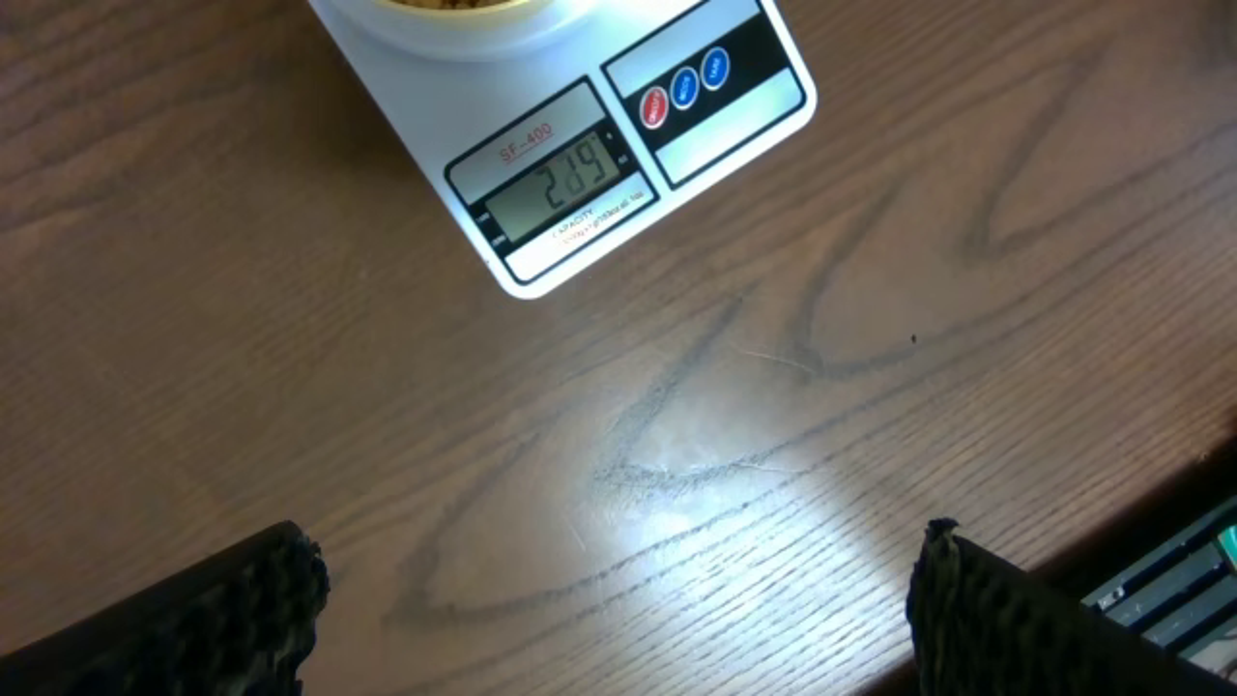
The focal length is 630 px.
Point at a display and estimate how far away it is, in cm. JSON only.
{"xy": [569, 176], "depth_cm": 24.8}
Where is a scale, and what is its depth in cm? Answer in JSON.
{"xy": [569, 136], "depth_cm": 24.4}
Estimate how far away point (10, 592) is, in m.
0.266
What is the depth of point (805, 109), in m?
0.256
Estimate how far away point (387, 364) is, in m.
0.268
